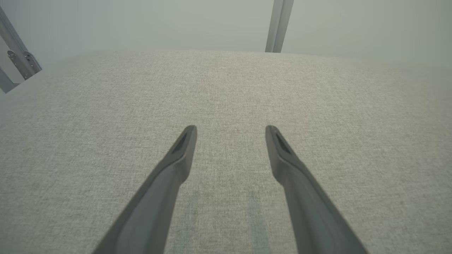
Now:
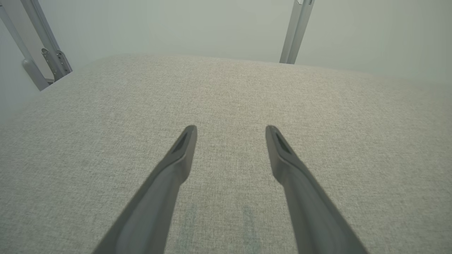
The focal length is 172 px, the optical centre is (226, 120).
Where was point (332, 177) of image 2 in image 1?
[324, 181]
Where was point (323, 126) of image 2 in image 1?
[312, 120]
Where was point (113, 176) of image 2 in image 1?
[67, 201]
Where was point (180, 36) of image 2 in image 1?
[157, 28]
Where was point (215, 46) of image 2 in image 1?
[196, 37]
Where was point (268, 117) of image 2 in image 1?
[251, 115]
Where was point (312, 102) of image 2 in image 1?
[299, 94]
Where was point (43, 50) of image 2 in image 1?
[9, 52]
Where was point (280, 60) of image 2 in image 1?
[266, 49]
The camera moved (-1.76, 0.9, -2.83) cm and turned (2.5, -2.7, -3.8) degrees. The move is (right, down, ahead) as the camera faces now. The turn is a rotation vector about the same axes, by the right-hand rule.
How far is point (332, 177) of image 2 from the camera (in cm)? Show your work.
Match in image 1: (324, 181)
Lens distortion: small
With the camera's turn undone = (324, 181) rotated by (-2.5, 2.7, 3.8) degrees = (332, 198)
Disparity in y = 198 - 177 = 21 px
Pixels from centre = 198 - 120 = 78 px
Depth = (focal length × move down - pixels from centre × move ahead) / disparity = (172 × 0.9 - 78 × (-2.83)) / 21 = (154.8 - (-220.74)) / 21 = 375.54 / 21 = 17.9 cm
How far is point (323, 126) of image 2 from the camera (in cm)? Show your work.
Match in image 1: (312, 120)
Lens distortion: small
With the camera's turn undone = (312, 120) rotated by (-2.5, 2.7, 3.8) degrees = (322, 134)
Disparity in y = 134 - 126 = 8 px, too small to triangulate
Depth ≈ 23.1 cm
